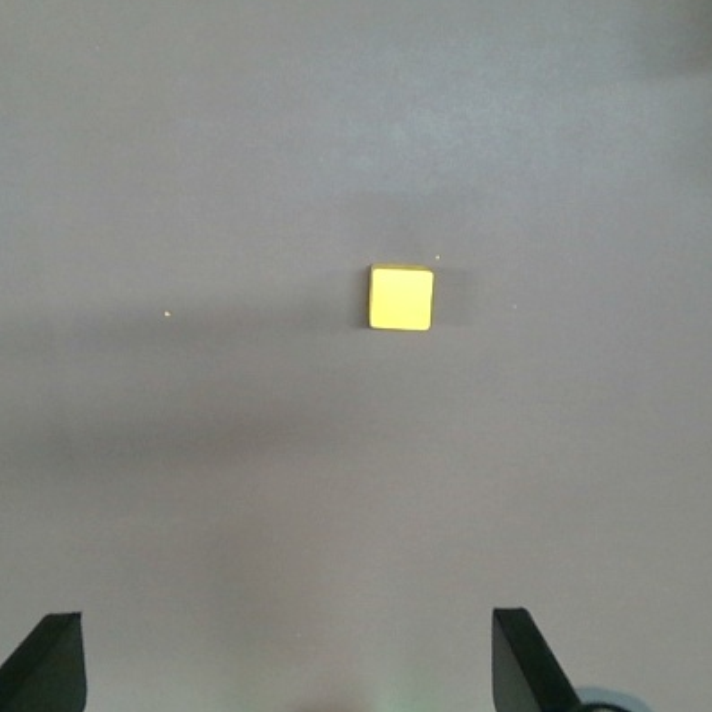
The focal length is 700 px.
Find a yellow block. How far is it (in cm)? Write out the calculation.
Position in the image: (402, 296)
Edge pixels: (399, 331), (402, 266)
Size in the image = sqrt((402 - 399)**2 + (331 - 266)**2) = 65 px
Physical size ~ 5.4 cm
Distance = focal length * physical size / size in the image = 700 * 5.4 / 65 = 58.2 cm
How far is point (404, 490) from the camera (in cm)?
66.8
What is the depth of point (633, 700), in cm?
71.8
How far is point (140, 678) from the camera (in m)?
0.728
